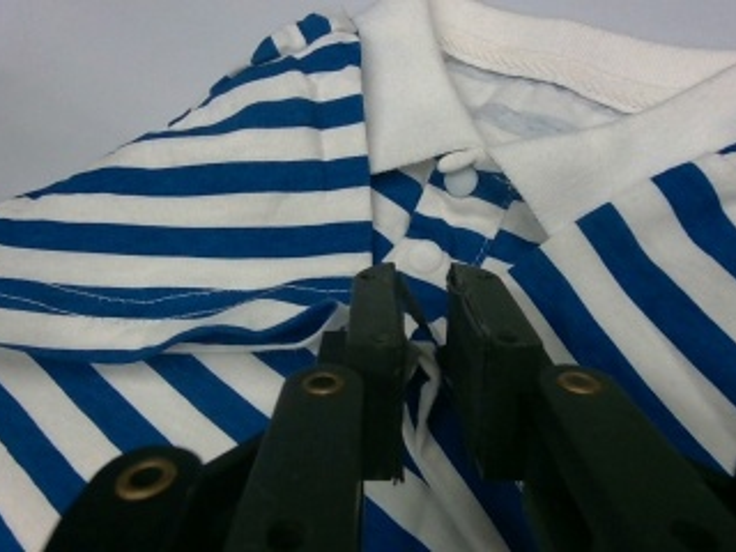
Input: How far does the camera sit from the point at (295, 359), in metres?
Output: The point at (295, 359) lies at roughly 0.125 metres from the camera.
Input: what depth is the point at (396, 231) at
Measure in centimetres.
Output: The range from the camera to the point at (396, 231) is 13.4 centimetres.
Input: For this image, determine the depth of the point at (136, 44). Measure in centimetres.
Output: The point at (136, 44) lies at roughly 20.1 centimetres from the camera.
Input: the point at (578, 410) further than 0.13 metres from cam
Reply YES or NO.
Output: NO.
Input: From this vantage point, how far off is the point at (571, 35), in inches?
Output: The range from the camera to the point at (571, 35) is 6.0 inches.
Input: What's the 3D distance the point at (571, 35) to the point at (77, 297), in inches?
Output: Straight-line distance, the point at (571, 35) to the point at (77, 297): 6.4 inches.
